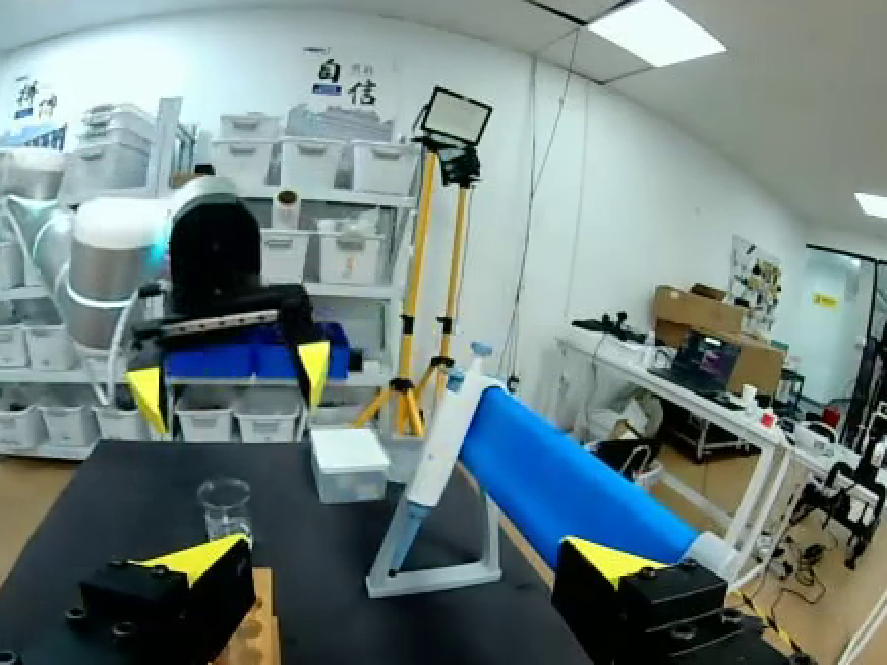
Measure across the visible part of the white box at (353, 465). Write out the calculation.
True span ≈ 11.3 cm
Endpoints: (312, 465), (389, 465)
Span in the image = 389 - 312 = 77 px
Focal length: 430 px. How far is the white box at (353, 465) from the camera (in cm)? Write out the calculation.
Distance from the camera = focal length · true span / span in the image = 430 · 11.3 / 77 = 63.1 cm
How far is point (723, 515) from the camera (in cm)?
162.9
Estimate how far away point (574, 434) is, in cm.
284.0
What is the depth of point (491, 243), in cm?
246.3
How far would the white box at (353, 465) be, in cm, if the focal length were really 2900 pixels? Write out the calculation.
Distance from the camera = focal length · true span / span in the image = 2900 · 11.3 / 77 = 425.6 cm
